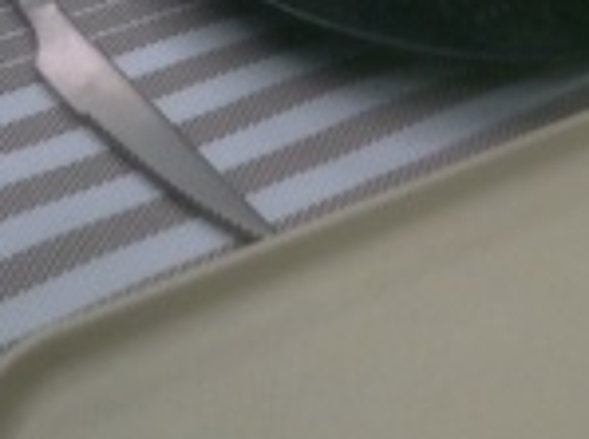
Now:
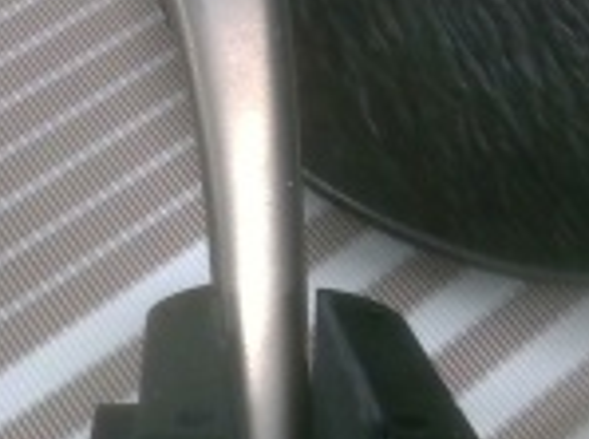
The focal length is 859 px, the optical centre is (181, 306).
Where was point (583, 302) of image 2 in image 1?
[453, 109]
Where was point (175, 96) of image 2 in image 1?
out of view
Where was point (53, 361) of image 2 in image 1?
[17, 103]
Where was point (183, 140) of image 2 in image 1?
out of view
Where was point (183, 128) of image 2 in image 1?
out of view
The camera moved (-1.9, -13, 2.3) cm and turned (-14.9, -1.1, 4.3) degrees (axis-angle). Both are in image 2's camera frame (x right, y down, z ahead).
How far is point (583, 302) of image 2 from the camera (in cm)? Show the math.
Match in image 1: (453, 109)
Lens distortion: small
Without the rotation = (453, 109) rotated by (14.9, 1.1, -4.3) degrees = (475, -173)
Disparity in y = -173 - 302 = -475 px
Pixels from centre = -173 - 306 = -479 px
Depth = (focal length * move down - pixels from centre * move ahead) / disparity = (859 * (-13) - (-479) * 2.3) / (-475) = (-11167 - (-1101.7)) / (-475) = -10065.3 / (-475) = 21.2 cm
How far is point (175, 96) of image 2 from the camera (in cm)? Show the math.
Match in image 1: out of view, so can't triangulate
Depth by eye ≈ 23.0 cm
